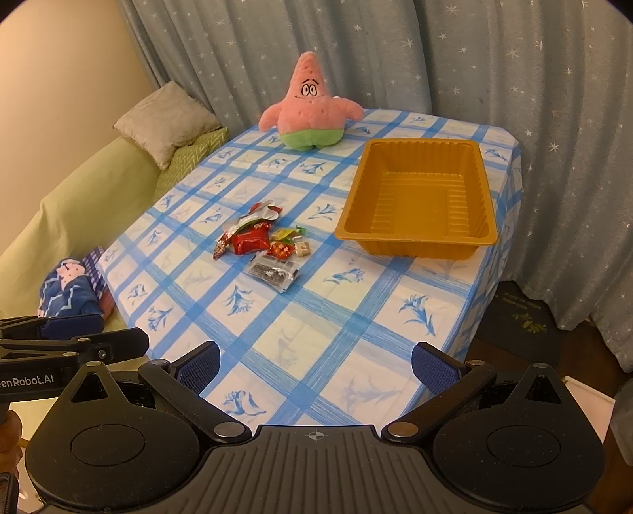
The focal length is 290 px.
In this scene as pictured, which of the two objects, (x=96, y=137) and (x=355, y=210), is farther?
(x=96, y=137)

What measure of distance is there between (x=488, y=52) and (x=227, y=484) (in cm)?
89.5

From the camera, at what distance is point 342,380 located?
12.82 inches

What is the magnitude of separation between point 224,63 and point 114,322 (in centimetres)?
123.3

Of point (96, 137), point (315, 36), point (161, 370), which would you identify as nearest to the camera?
point (161, 370)

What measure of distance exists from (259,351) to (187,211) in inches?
17.83

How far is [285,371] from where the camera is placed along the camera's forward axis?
1.147 feet

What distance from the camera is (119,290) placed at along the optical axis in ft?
1.81

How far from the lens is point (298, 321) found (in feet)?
1.29

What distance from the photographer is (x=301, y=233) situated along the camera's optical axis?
0.50m

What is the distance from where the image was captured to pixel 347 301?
0.40 m

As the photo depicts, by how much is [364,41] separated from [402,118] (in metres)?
0.32

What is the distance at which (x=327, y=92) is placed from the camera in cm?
63.1

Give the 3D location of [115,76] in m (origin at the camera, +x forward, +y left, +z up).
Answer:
(1.165, 1.186, 1.168)

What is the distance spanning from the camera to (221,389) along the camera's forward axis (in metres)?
0.35

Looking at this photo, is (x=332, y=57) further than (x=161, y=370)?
Yes

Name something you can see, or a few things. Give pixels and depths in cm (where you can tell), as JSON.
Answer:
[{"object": "tray", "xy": [419, 198], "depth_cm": 48.8}, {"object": "clear pack", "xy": [273, 273]}]

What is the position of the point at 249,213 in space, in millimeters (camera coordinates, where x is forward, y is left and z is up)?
(537, 121, 112)
